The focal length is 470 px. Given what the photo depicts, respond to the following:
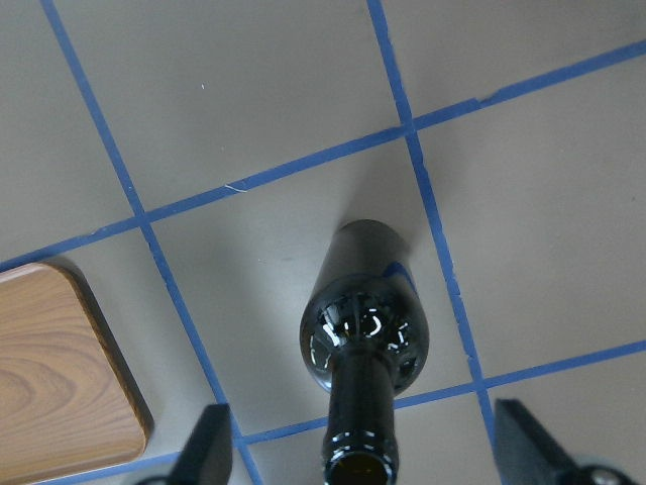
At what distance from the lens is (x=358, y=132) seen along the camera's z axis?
0.378 metres

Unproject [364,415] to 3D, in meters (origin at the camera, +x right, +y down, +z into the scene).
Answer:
(0.015, 0.067, 0.181)

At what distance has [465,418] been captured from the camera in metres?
0.441

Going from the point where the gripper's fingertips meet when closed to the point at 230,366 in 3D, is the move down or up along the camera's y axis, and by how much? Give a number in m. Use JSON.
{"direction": "down", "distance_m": 0.061}

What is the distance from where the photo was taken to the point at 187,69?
0.377m

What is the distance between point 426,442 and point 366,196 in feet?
0.809

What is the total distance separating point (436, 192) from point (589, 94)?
13.4cm

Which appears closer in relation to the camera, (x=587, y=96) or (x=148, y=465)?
(x=587, y=96)

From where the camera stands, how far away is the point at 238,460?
0.479 metres

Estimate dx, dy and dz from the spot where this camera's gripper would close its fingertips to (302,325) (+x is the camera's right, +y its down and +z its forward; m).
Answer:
(-0.025, -0.011, 0.105)

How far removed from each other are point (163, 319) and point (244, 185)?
154mm

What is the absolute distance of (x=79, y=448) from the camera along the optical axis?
1.620 ft

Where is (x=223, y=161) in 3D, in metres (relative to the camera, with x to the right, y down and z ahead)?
(-0.085, -0.069, 0.395)

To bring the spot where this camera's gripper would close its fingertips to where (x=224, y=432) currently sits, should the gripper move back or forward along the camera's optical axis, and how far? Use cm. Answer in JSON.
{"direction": "back", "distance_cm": 2.2}

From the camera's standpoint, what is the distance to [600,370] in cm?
41.6

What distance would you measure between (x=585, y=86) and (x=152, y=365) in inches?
17.62

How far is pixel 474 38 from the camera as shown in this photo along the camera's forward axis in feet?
1.153

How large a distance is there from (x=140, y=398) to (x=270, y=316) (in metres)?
0.164

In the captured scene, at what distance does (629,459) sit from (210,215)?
1.473 ft

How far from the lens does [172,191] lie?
0.407m

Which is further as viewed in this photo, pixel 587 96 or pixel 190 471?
pixel 587 96

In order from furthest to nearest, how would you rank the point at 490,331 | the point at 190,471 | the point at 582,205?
the point at 490,331
the point at 582,205
the point at 190,471

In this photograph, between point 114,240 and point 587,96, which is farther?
point 114,240

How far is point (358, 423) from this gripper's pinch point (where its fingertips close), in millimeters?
20

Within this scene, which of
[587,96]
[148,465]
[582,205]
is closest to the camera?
[587,96]

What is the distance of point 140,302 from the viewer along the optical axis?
1.443ft

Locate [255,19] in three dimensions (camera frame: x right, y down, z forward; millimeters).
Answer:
(-53, -172, 362)
